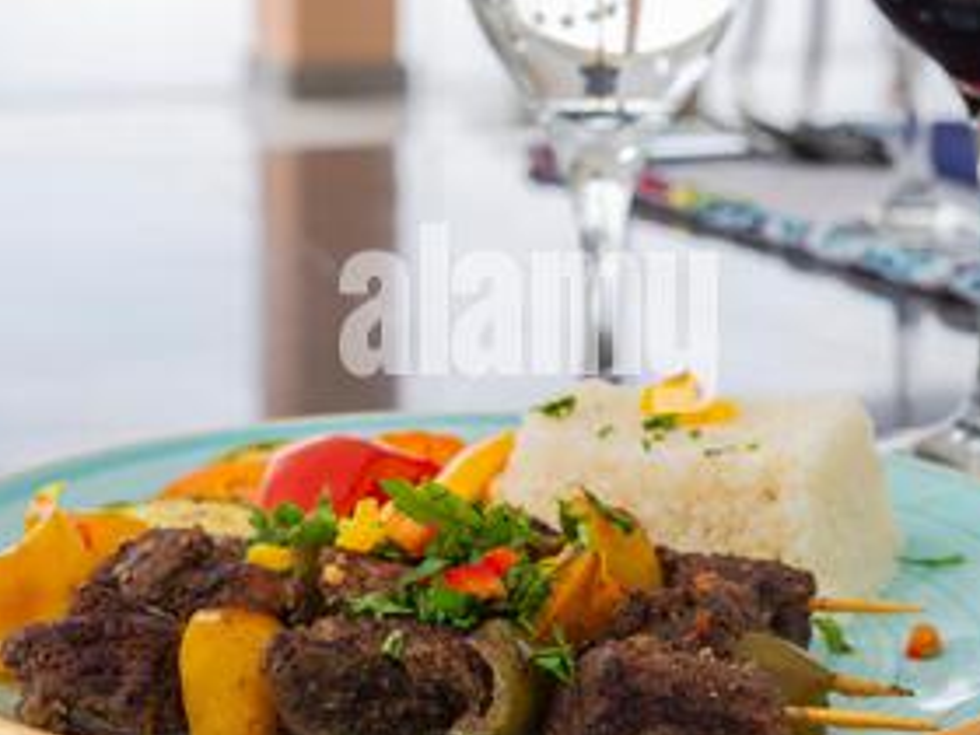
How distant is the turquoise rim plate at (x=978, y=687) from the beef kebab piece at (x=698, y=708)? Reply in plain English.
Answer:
The real-world distance between the beef kebab piece at (x=698, y=708) and the turquoise rim plate at (x=978, y=687) is approximately 10.1 centimeters.
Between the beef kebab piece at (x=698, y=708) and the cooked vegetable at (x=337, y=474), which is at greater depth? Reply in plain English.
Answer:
Between the beef kebab piece at (x=698, y=708) and the cooked vegetable at (x=337, y=474), the more distant from the lens is the cooked vegetable.
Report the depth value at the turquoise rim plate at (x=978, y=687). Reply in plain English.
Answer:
The range from the camera to the turquoise rim plate at (x=978, y=687) is 78.7 centimeters.
